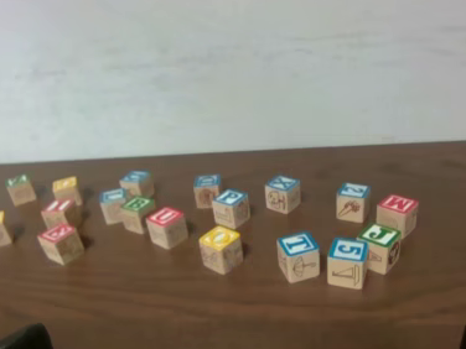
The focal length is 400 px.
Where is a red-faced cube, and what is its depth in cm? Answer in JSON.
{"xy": [166, 220], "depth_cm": 41.5}
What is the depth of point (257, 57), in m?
0.560
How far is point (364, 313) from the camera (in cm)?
31.7
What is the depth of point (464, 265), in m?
0.350
